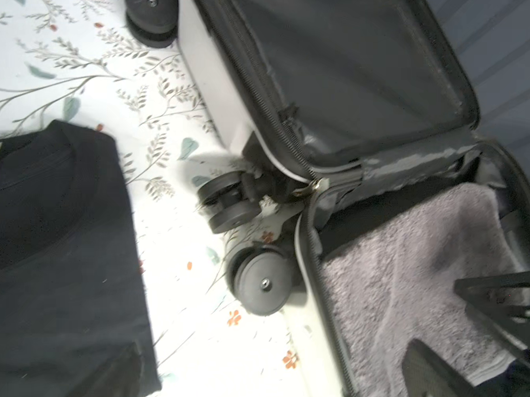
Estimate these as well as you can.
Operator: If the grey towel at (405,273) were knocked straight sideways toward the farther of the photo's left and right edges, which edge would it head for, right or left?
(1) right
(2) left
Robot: (2) left
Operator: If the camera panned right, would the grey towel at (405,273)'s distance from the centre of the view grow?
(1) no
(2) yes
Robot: (1) no
